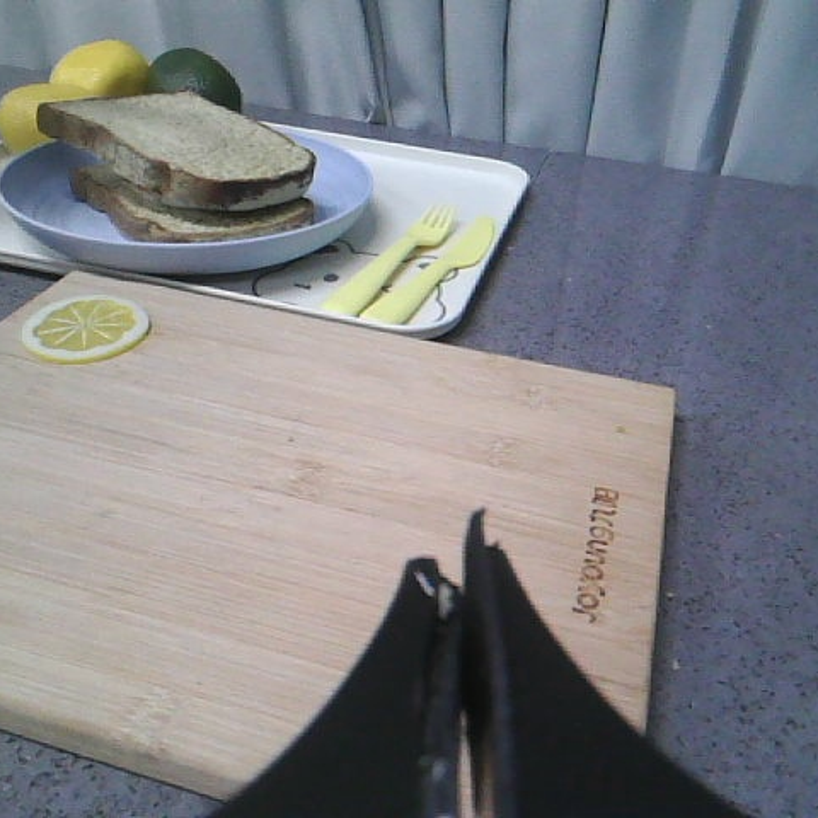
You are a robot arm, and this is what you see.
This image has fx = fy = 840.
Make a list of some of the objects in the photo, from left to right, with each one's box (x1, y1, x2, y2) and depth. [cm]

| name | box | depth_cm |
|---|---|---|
| lemon slice | [20, 295, 150, 363] | 41.5 |
| bread slice | [37, 92, 315, 211] | 48.7 |
| yellow lemon | [49, 39, 148, 97] | 63.8 |
| bread slice | [70, 164, 314, 242] | 48.8 |
| yellow plastic fork | [320, 204, 455, 315] | 55.5 |
| yellow plastic knife | [360, 216, 496, 324] | 47.2 |

